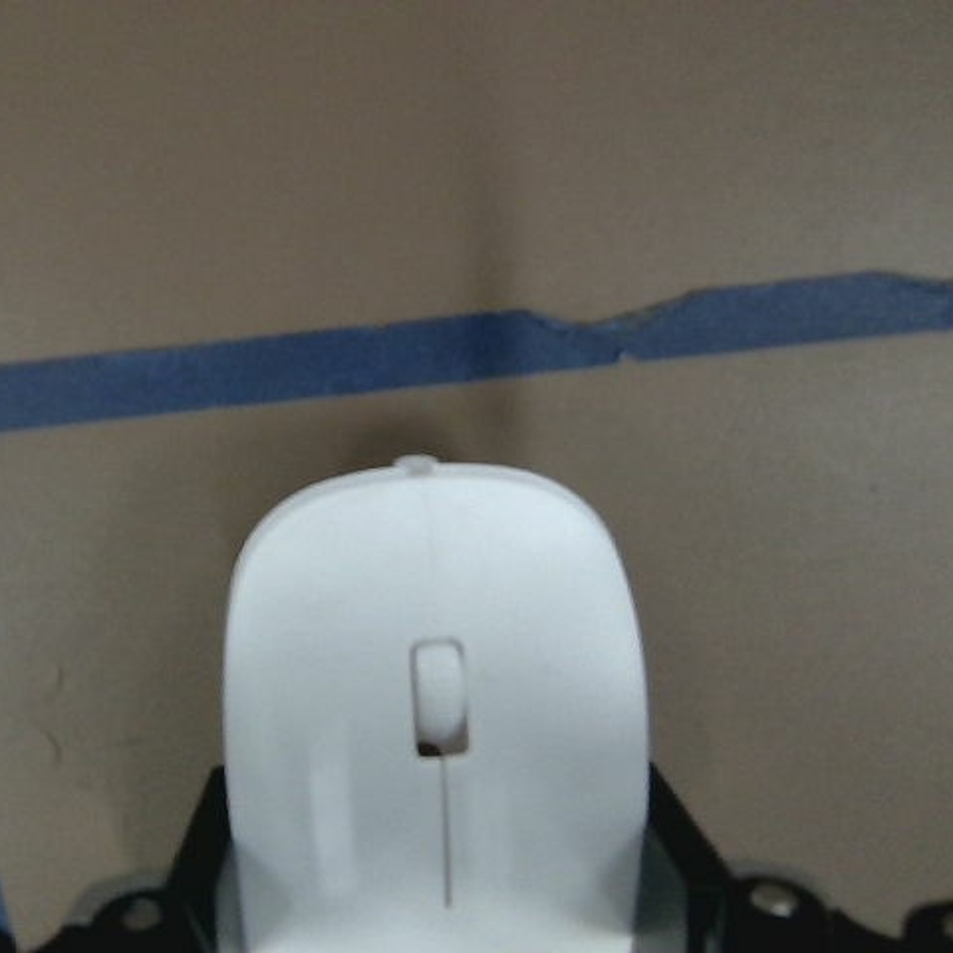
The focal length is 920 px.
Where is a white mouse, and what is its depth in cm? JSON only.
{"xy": [439, 719], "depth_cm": 12.6}
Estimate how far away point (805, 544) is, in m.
0.151
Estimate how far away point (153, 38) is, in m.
0.119
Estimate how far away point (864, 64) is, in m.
0.127
